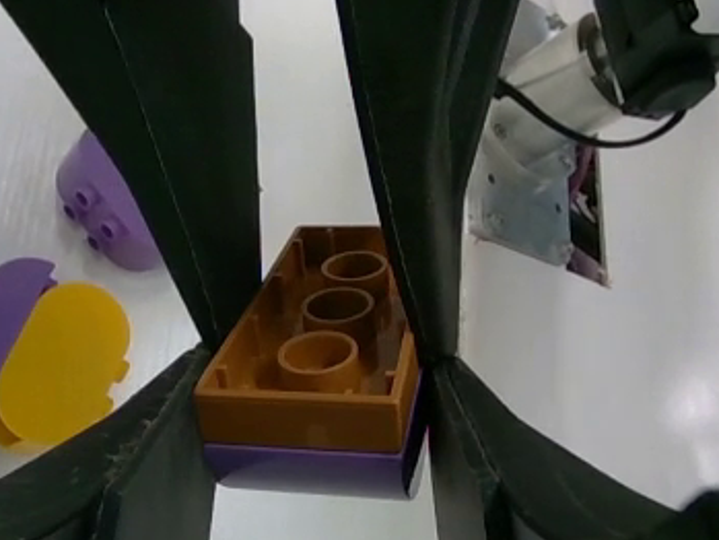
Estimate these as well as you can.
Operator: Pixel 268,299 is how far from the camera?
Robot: approx. 0.149 m
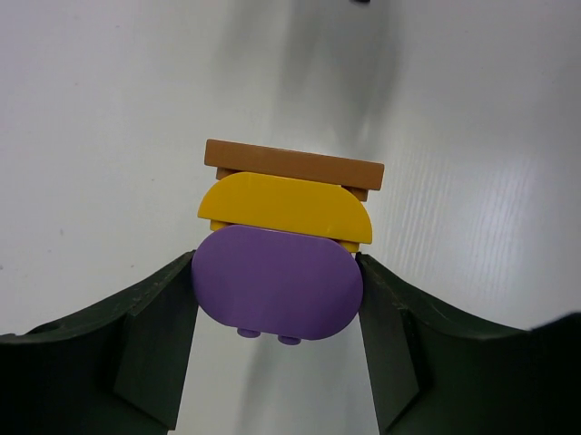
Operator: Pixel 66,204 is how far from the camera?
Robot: approx. 0.334 m
